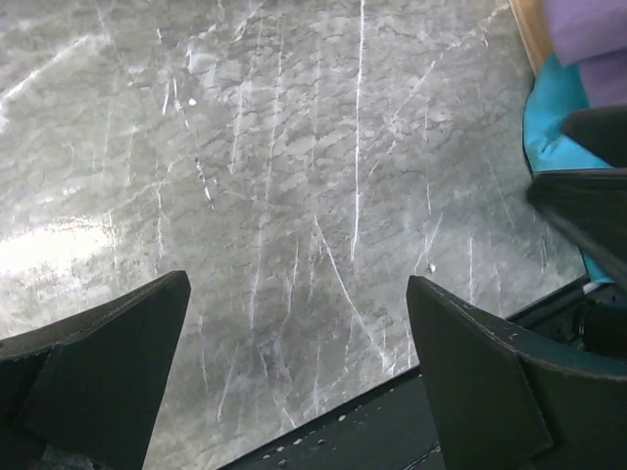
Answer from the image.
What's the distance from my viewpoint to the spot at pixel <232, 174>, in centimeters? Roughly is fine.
29 centimeters
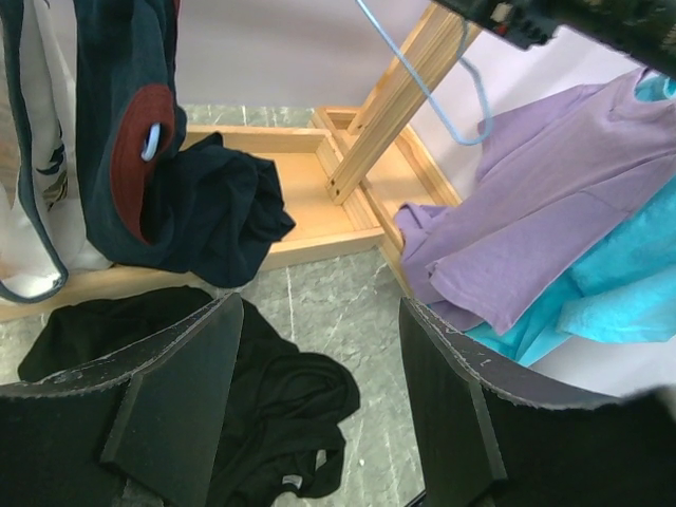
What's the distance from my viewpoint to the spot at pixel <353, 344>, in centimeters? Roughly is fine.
62 centimeters
